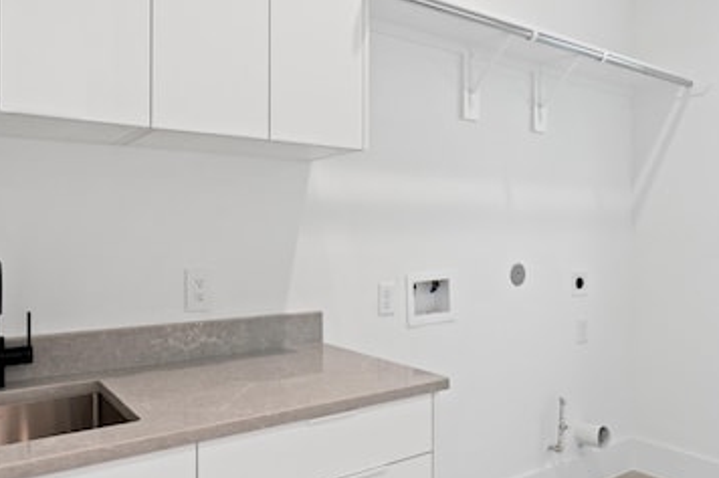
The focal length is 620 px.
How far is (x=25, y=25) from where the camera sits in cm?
129

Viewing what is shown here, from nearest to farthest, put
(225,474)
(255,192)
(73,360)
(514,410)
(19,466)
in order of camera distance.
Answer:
(19,466)
(225,474)
(73,360)
(255,192)
(514,410)

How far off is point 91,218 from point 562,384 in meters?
2.20

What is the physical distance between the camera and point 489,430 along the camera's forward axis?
2.61 m

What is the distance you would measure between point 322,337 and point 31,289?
3.01ft

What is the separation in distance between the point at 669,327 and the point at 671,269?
29 cm

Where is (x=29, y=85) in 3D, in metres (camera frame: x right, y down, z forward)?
(-0.70, -0.32, 1.31)

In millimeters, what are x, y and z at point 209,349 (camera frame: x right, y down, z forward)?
(-455, 336, 1873)

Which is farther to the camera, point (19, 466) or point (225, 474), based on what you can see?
point (225, 474)

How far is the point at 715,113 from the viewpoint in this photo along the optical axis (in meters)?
2.89

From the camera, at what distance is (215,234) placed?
1922 millimetres

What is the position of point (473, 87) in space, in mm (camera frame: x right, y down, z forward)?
(463, -615, 2505)

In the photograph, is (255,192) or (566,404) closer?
(255,192)

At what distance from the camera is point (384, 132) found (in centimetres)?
229

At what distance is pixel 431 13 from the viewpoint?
86.1 inches

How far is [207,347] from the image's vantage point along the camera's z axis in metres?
1.87

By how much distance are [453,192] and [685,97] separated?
1.42 meters

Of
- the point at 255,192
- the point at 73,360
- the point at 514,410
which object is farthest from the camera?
the point at 514,410

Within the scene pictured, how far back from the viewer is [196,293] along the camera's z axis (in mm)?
1875

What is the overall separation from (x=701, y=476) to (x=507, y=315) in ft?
4.23

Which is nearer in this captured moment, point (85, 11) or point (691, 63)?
point (85, 11)

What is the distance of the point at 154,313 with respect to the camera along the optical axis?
71.0 inches

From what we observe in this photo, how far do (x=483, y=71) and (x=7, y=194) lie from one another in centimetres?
177
